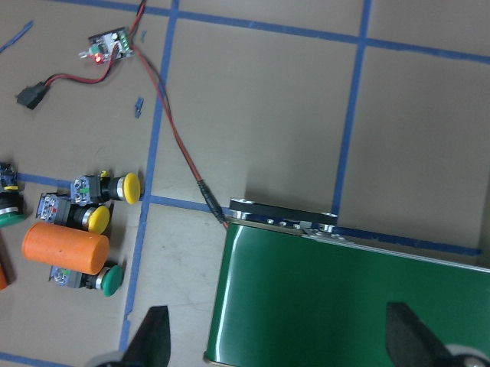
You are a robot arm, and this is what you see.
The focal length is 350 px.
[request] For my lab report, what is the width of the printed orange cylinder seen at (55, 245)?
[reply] 4.4 cm
